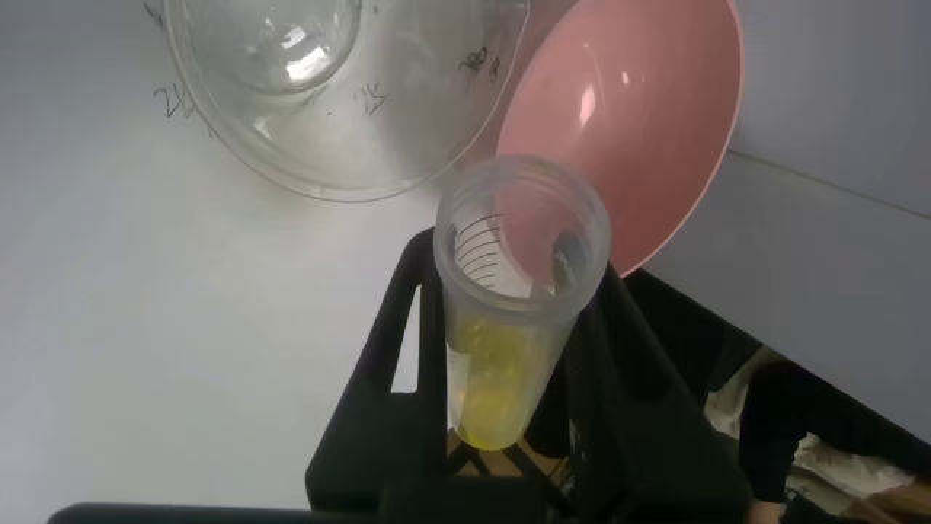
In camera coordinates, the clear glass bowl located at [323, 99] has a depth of 206 mm.
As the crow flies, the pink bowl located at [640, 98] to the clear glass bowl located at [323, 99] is 173 mm.
